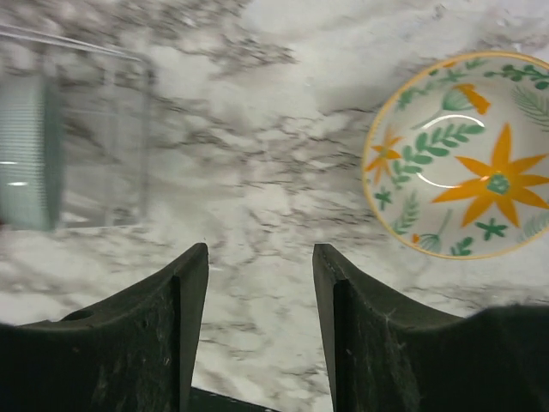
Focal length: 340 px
Would the test x < width / 2 evaluate to true for the pale green bowl at (x=31, y=124)? Answer: yes
If this photo were cropped to just its right half, would most of the dish rack at (x=104, y=81) survive the crop? Answer: no
